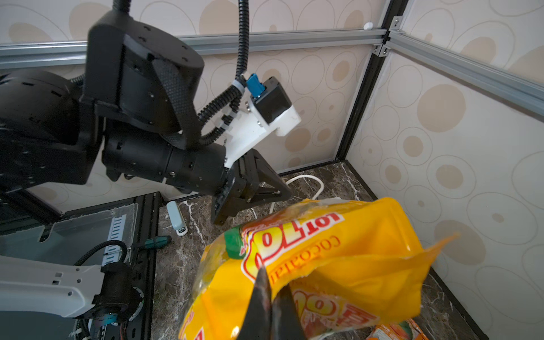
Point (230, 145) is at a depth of 206 millimeters.
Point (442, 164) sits 479 millimeters from the camera.
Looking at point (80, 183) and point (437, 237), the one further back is point (437, 237).
